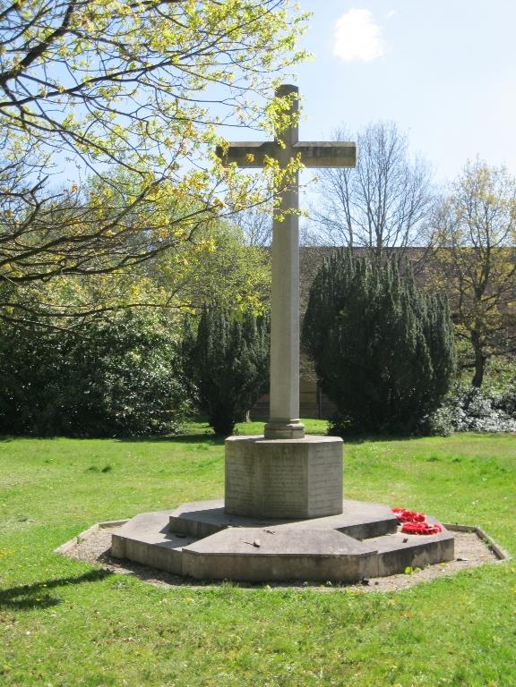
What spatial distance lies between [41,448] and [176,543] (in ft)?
37.0

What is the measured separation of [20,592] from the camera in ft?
23.0

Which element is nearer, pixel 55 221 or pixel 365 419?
pixel 55 221

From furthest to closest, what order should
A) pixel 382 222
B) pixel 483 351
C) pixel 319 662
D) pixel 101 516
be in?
pixel 382 222 > pixel 483 351 > pixel 101 516 > pixel 319 662

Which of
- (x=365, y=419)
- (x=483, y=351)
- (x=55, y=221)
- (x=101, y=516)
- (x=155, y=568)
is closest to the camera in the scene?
(x=55, y=221)

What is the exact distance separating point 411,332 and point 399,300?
0.98 m

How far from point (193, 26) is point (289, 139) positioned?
3.38 metres

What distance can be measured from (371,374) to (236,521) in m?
13.3

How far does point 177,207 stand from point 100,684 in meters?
3.74

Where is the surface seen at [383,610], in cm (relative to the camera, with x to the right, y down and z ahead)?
(97, 206, 622)

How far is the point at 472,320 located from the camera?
94.7ft

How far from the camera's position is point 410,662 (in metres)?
5.19

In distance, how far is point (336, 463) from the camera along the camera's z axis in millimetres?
8969

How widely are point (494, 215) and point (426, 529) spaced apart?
23381 millimetres

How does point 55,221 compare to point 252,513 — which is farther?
point 252,513

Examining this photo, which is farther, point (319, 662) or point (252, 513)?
point (252, 513)

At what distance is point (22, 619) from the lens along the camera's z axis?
6.25 metres

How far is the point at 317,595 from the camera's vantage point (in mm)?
6707

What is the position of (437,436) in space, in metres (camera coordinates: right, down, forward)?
(4.77, 2.48, 21.45)

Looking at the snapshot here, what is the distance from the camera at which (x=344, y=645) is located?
5.55 m

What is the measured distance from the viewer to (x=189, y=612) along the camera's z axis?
632 cm

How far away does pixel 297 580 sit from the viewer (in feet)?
23.9

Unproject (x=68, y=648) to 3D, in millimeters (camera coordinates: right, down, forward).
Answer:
(-1312, 2118, 5598)
